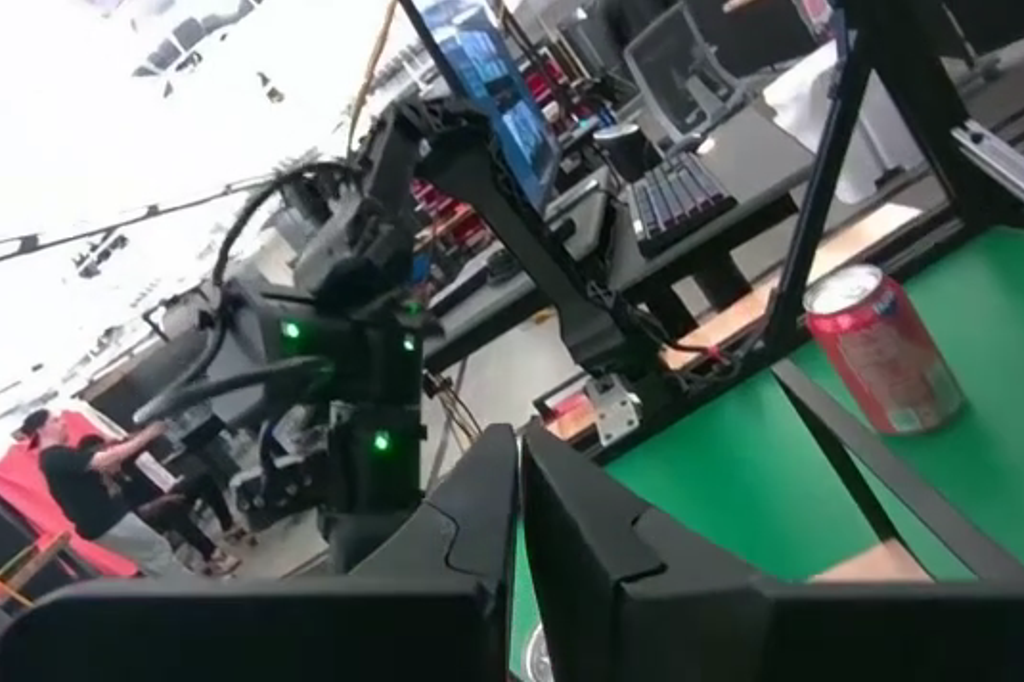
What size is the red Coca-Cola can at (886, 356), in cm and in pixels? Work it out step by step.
True size ≈ 13.1 cm
Edges: (832, 274), (933, 427)
Size in pixels = √((933 − 832)² + (427 − 274)²) = 183 px
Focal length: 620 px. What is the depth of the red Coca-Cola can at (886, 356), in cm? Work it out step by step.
Depth = focal length × true size / size in pixels = 620 × 13.1 / 183 = 44.4 cm
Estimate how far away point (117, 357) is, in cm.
433.2
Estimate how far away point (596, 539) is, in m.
0.066
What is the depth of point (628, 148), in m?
1.802
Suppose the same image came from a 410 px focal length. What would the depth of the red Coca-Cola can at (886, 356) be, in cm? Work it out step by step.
Depth = focal length × true size / size in pixels = 410 × 13.1 / 183 = 29.3 cm
